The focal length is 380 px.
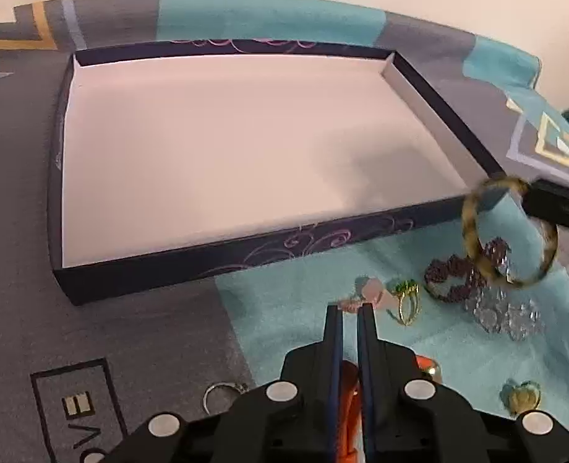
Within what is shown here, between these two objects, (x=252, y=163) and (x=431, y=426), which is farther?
(x=252, y=163)

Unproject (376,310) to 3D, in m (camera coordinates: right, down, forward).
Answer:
(0.048, 0.042, 0.195)

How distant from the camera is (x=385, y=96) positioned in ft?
1.085

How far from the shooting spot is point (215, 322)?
0.572ft

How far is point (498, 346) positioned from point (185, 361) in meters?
0.174

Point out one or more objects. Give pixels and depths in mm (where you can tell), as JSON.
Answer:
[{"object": "purple bead bracelet", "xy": [451, 280]}, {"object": "green-and-gold ring", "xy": [405, 301]}, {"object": "clear crystal bracelet", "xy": [507, 317]}, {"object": "silver ring", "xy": [219, 394]}, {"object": "shallow dark blue box", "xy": [244, 249], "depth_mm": 176}, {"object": "bangle", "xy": [499, 247]}]

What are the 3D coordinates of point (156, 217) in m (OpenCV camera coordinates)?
(-0.070, -0.007, 0.199)

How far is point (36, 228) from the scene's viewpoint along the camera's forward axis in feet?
0.582

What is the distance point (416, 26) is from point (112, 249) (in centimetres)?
42.4

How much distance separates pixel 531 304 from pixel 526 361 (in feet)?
0.156

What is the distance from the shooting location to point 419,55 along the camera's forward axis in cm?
43.7

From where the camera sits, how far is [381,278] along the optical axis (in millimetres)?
209

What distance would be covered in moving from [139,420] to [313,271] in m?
0.117

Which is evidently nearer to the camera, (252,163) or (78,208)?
(78,208)

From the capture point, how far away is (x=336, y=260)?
0.691 ft

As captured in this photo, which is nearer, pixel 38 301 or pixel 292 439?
pixel 292 439

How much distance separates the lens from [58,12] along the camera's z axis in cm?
25.1

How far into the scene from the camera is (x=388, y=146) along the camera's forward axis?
11.16 inches
